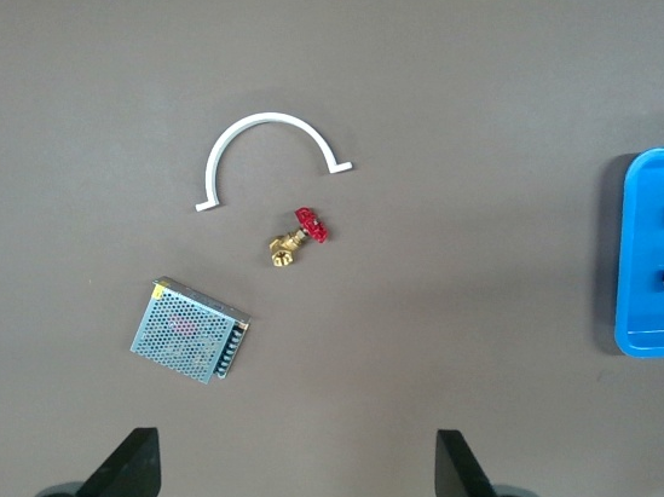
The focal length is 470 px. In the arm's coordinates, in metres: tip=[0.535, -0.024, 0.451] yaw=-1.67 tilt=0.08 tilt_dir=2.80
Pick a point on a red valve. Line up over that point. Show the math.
Red valve: at (313, 227)
Going straight down, the gripper lands at: (325, 269)
Gap right in the picture ≈ -0.012 m
Gap up in the picture ≈ 0.057 m
Picture right, in the arm's axes = (cos(yaw), sin(yaw)) = (cos(-1.67), sin(-1.67)) = (-0.099, -0.995)
Picture up, in the arm's axes = (-sin(yaw), cos(yaw)) = (0.995, -0.099)
Move = gap right × picture right + gap up × picture up = -0.012 × (-0.099, -0.995) + 0.057 × (0.995, -0.099) = (0.058, 0.006) m
Target = tip + move = (0.535, -0.024) + (0.058, 0.006) = (0.593, -0.018) m
Distance to move = √(0.058² + 0.006²) = 0.058 m
Lined up before moving (within 0.02 m)? 0.058 ≥ 0.02, so no
